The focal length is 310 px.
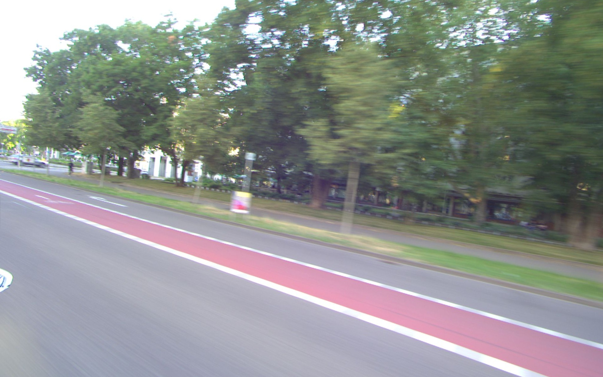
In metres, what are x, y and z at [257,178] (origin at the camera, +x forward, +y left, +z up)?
(22.85, 3.33, 1.29)

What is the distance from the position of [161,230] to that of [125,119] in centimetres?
1893

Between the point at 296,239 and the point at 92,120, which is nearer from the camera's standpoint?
the point at 296,239

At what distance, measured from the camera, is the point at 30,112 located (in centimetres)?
2697

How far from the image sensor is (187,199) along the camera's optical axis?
2156 cm

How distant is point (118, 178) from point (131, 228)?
98.8 feet

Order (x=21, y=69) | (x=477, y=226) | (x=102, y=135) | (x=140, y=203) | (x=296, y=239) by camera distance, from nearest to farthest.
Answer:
1. (x=296, y=239)
2. (x=140, y=203)
3. (x=102, y=135)
4. (x=477, y=226)
5. (x=21, y=69)

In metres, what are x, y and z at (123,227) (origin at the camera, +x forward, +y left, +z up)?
(8.68, 5.02, -0.84)

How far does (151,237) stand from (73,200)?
8733mm

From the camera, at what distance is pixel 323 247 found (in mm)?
10032

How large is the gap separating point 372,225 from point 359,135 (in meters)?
6.33

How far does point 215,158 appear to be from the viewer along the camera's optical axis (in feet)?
53.1

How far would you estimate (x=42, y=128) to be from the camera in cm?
2703

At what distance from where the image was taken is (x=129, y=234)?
26.0 feet

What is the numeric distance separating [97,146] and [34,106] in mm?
10542

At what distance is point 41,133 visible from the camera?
2720 centimetres

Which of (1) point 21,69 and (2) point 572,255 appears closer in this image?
(2) point 572,255

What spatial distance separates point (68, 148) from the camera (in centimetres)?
3350

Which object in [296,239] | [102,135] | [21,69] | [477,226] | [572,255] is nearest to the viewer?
[296,239]

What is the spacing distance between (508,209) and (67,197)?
50.8 metres

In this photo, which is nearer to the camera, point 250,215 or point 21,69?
point 250,215

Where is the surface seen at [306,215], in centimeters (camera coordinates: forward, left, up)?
(1798, -24, -105)

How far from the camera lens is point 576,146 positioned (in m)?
10.8
